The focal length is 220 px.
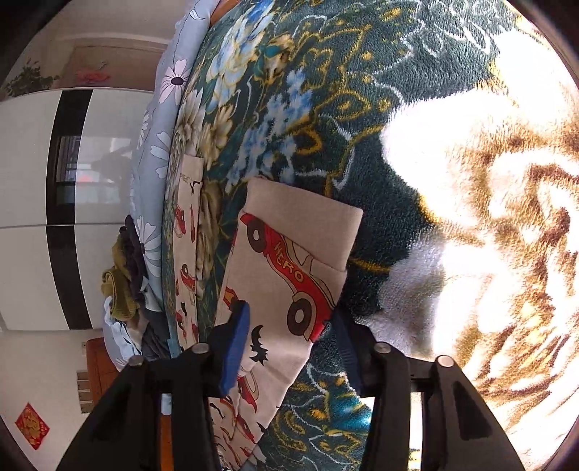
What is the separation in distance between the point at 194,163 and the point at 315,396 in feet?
1.063

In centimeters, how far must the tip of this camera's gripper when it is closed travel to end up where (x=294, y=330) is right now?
2.0

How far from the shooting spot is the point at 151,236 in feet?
1.602

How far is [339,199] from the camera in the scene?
114mm

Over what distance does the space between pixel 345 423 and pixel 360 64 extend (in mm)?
224

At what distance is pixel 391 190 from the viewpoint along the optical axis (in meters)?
0.092

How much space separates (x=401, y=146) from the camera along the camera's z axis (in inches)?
3.34

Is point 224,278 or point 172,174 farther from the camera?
point 172,174

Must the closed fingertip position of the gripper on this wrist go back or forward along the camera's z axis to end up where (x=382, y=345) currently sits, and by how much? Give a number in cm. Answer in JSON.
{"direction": "back", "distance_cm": 5.4}

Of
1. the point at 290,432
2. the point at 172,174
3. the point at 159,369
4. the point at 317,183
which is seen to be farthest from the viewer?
the point at 172,174

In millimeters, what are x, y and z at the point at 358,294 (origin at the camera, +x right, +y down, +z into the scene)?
(36, 23, 109)

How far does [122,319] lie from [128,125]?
142.5cm

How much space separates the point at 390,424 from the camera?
0.133 ft

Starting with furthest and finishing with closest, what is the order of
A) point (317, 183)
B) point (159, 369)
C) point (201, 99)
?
point (201, 99) → point (317, 183) → point (159, 369)

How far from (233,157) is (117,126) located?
1650 millimetres

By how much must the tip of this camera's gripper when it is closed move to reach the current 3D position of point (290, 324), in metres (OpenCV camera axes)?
(0.001, 0.014, 0.012)

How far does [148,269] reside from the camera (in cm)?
52.5

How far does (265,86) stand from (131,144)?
5.414 ft

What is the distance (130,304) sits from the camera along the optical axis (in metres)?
0.524

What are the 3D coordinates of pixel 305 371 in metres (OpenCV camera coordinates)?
(0.012, 0.086, 0.140)

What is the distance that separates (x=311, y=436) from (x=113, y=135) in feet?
6.103

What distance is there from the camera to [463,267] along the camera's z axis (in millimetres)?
69

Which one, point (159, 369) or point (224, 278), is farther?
point (224, 278)

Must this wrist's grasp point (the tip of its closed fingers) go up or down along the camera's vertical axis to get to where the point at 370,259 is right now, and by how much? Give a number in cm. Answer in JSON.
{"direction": "up", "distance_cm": 3.1}

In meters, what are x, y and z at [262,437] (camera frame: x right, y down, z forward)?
(-0.031, 0.229, 0.196)

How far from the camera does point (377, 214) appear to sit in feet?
0.323

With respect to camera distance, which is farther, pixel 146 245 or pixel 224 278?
pixel 146 245
